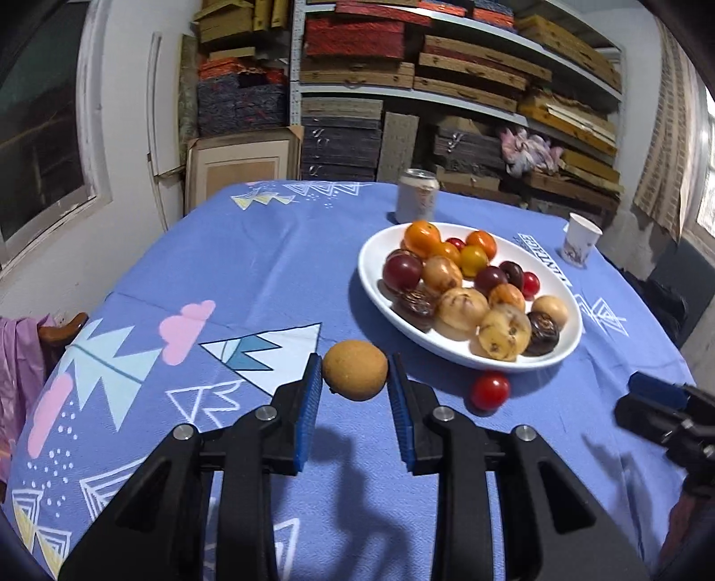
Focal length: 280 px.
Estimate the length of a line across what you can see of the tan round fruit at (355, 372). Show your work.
True span ≈ 2.8 cm
Opposite edges: (355, 339), (355, 401)
Span in the image = 401 − 339 = 62 px
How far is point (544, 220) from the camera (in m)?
0.560
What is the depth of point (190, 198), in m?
1.257
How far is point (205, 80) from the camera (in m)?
1.038
